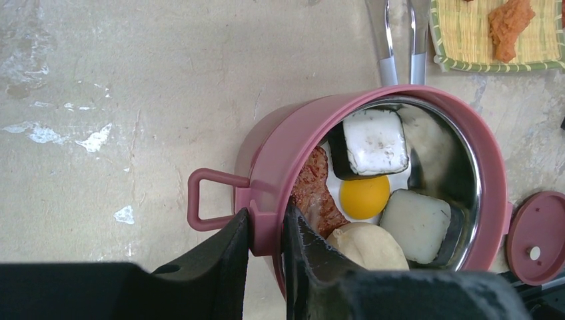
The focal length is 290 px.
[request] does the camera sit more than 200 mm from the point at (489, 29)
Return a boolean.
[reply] true
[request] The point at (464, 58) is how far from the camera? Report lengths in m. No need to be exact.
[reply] 0.33 m
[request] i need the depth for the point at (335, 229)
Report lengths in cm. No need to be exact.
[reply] 19 cm
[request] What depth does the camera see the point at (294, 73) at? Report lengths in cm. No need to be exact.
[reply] 29 cm
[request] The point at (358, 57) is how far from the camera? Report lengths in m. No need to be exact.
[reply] 0.30 m
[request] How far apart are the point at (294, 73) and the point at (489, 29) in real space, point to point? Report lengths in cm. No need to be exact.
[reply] 26 cm
